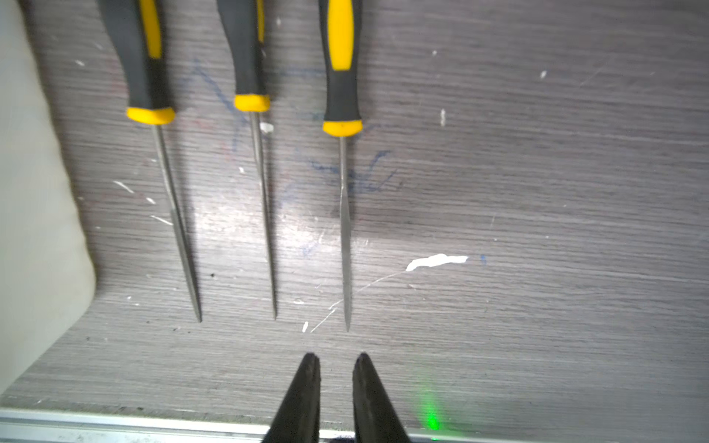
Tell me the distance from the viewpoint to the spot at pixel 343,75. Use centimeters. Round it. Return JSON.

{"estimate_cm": 10}

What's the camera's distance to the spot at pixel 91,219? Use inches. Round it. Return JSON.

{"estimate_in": 5}

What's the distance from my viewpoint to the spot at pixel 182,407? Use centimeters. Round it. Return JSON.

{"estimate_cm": 20}

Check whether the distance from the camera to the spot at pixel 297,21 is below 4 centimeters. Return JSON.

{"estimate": false}

